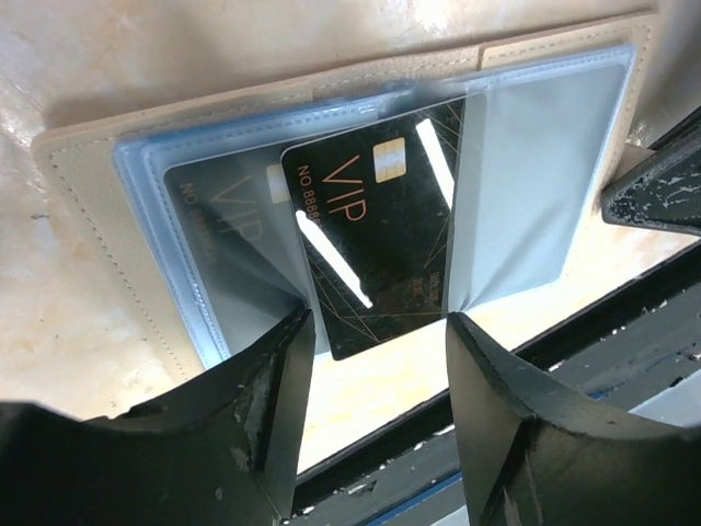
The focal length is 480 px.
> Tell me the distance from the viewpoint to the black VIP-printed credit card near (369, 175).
I'd estimate 12.5 centimetres.
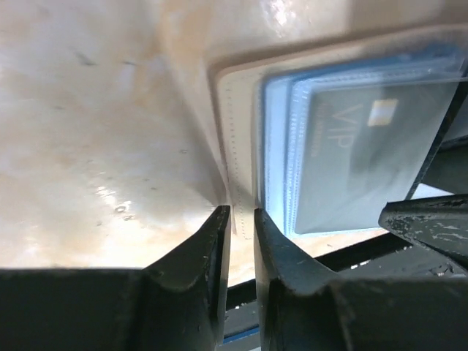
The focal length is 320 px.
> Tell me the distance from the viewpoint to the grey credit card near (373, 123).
I'd estimate 11.7 centimetres.
